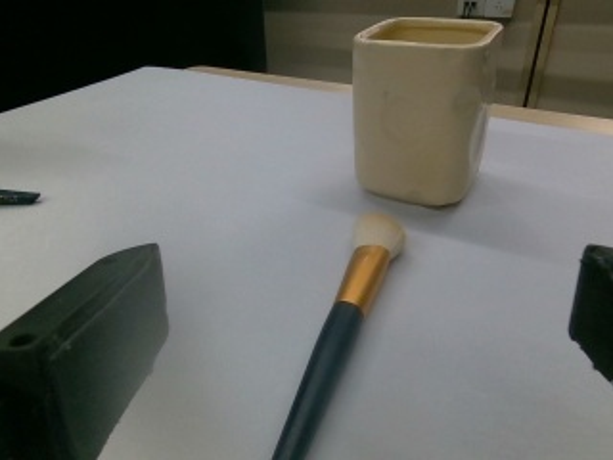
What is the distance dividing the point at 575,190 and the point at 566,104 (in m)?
1.270

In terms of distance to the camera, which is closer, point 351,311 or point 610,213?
point 351,311

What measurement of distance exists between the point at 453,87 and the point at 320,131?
0.197 metres

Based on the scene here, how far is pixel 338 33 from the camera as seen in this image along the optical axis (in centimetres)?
157.1

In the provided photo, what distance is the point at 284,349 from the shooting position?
7.95 inches

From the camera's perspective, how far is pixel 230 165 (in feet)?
1.213

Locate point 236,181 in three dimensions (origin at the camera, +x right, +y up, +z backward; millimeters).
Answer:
(-57, 40, -345)

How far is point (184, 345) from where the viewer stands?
209mm

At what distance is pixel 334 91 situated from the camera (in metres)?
0.565

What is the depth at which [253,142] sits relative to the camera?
40.5cm

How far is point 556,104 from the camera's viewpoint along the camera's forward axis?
4.357 ft

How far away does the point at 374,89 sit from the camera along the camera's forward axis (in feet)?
0.839

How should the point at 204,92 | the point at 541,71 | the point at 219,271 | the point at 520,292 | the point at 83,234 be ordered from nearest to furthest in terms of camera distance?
1. the point at 520,292
2. the point at 219,271
3. the point at 83,234
4. the point at 204,92
5. the point at 541,71

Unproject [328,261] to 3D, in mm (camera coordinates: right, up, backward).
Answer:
(14, -19, -252)

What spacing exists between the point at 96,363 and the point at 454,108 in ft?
0.756

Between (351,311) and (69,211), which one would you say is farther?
(69,211)

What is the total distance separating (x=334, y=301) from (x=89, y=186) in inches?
10.01

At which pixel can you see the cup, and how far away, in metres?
(424, 112), 0.246 metres
